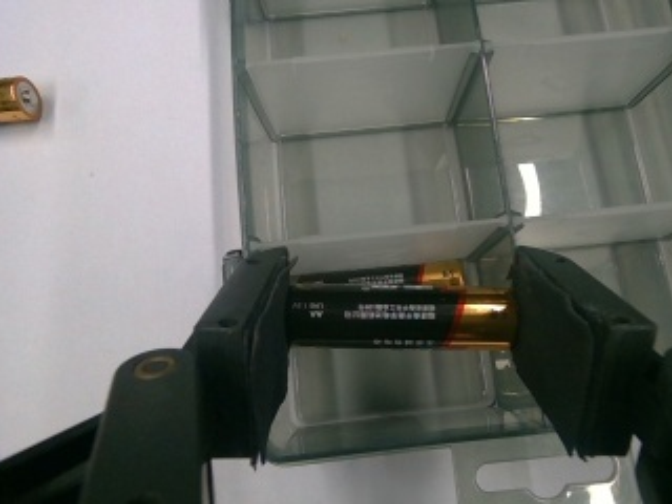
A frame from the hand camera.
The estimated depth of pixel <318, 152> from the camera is 158 mm.
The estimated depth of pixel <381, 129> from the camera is 157 mm.
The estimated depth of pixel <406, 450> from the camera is 100 mm.
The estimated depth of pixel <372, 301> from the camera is 84 mm.
